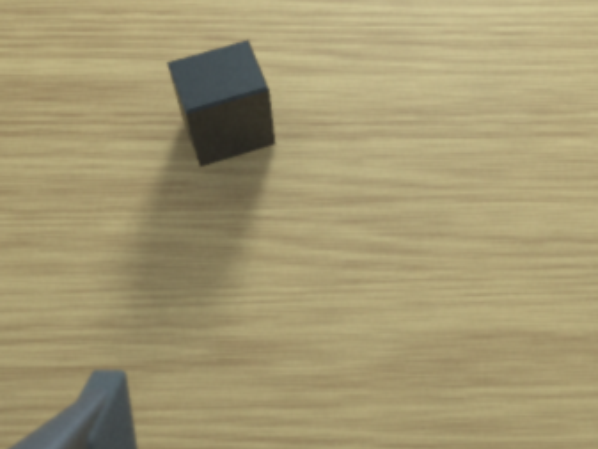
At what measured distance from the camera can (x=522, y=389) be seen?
309mm

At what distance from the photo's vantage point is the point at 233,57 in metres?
0.339

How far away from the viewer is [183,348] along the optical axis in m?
0.323

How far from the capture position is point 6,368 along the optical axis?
0.322 m

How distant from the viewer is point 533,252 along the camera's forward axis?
0.337 meters

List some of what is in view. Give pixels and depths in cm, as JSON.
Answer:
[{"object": "block", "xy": [224, 102], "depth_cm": 33.0}]

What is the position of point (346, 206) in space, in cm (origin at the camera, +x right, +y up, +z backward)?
(2.0, 0.7, -35.1)

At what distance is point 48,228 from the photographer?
35.1 centimetres

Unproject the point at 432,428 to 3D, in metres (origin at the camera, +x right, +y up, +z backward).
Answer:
(0.050, -0.077, -0.303)

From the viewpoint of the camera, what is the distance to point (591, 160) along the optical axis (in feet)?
1.174

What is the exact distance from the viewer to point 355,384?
0.313 metres
